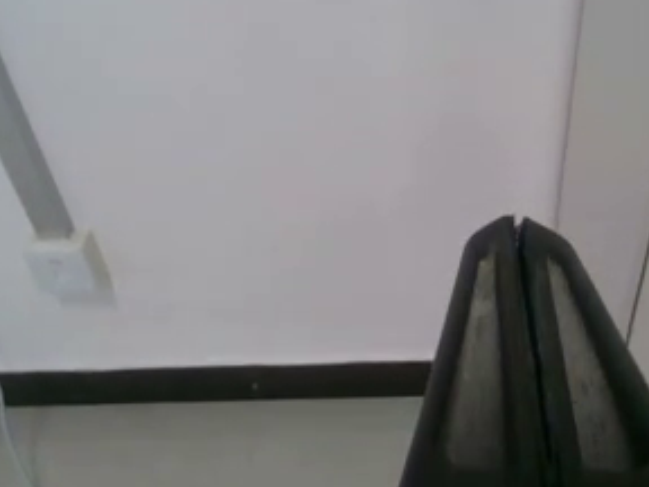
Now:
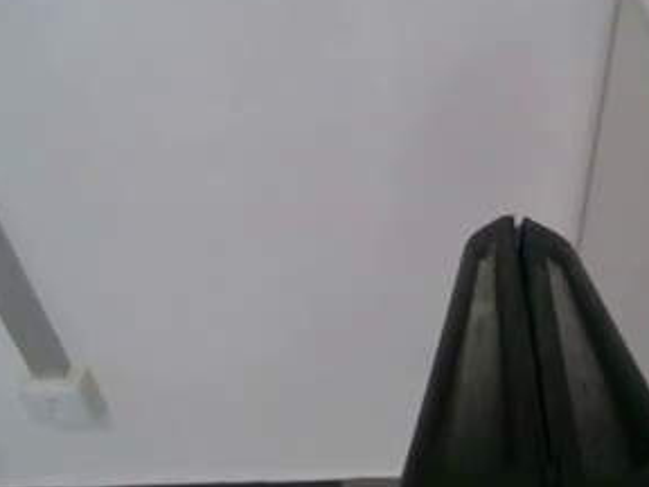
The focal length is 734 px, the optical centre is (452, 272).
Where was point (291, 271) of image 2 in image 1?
[291, 120]
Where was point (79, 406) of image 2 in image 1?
[83, 271]
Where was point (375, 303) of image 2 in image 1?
[373, 157]
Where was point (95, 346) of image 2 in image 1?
[100, 205]
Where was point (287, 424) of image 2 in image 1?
[289, 300]
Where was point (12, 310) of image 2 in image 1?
[19, 158]
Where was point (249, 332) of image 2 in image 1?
[250, 191]
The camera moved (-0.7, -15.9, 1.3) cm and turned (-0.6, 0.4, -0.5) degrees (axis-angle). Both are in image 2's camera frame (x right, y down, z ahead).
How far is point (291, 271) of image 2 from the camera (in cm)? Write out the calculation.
In image 1: (291, 120)
Lens distortion: small
Without the rotation = (291, 120) rotated by (0.6, -0.4, 0.5) degrees = (287, 110)
Parallax in y = 110 - 271 = -161 px
Pixels from centre = 110 - 272 = -162 px
Depth = (focal length * move down - pixels from centre * move ahead) / parallax = (734 * (-15.9) - (-162) * 1.3) / (-161) = (-11670.6 - (-210.6)) / (-161) = -11460 / (-161) = 71.2 cm
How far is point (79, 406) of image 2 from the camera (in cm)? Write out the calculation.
In image 1: (83, 271)
Lens distortion: small
Without the rotation = (83, 271) rotated by (0.6, -0.4, 0.5) degrees = (77, 260)
Parallax in y = 260 - 406 = -146 px
Pixels from centre = 260 - 272 = -12 px
Depth = (focal length * move down - pixels from centre * move ahead) / parallax = (734 * (-15.9) - (-12) * 1.3) / (-146) = (-11670.6 - (-15.6)) / (-146) = -11655 / (-146) = 79.8 cm
